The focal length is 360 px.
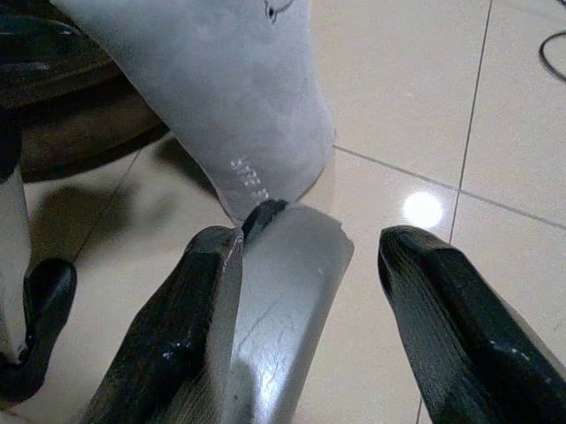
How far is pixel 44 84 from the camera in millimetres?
424

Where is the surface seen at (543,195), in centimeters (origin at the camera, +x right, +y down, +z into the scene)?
(48.1, -2.5, 66.4)

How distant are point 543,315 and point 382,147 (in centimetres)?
38.0

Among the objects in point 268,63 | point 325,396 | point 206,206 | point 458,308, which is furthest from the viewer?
point 206,206

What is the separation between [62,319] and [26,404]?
11.4 cm

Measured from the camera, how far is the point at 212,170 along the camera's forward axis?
46.2 centimetres

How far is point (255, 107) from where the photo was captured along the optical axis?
41.1cm

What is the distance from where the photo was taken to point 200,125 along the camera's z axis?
0.401 meters

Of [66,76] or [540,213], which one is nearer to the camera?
[66,76]

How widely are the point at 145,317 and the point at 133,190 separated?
618mm

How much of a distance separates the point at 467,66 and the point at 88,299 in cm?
85.4

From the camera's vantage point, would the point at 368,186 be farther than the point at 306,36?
Yes

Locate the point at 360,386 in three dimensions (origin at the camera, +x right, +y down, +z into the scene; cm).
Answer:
(11.3, 25.6, 52.0)

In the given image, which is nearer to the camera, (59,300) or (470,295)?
(470,295)

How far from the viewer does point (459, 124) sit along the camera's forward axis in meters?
0.711

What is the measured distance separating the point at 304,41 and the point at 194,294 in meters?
0.427

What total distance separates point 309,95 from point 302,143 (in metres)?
0.064

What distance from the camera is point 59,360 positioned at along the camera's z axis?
529mm

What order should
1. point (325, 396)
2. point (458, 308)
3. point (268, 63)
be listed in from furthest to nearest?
1. point (325, 396)
2. point (268, 63)
3. point (458, 308)

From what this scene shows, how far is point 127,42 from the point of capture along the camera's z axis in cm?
32.6

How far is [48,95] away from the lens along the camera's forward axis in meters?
0.442

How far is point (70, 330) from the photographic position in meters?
0.547

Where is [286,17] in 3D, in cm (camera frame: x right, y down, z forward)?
(0.4, -20.5, 38.6)
